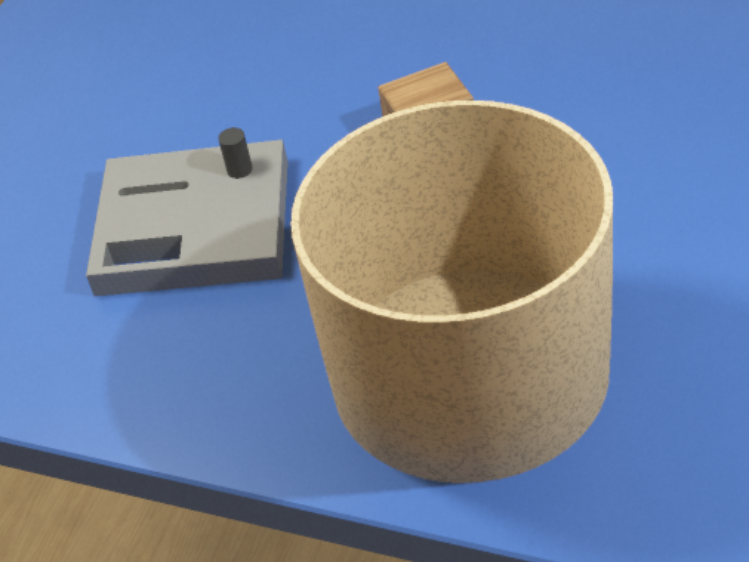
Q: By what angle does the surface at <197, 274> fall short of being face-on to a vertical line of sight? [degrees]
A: Around 90°
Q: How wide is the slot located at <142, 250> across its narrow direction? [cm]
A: Around 2.1cm
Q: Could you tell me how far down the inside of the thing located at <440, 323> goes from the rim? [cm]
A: Around 12.1cm
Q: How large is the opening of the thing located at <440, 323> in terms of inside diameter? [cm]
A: Around 14.8cm
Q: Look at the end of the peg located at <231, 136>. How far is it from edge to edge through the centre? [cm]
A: Around 1.7cm
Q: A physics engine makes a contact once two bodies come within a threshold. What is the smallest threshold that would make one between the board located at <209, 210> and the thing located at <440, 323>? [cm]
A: Around 6.2cm
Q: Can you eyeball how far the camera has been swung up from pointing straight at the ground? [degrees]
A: Around 45°
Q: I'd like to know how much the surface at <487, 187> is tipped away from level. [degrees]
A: Around 89°
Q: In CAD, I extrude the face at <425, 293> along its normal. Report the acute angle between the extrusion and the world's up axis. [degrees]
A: Around 0°
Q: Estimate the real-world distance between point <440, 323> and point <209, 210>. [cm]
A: Around 27.6cm
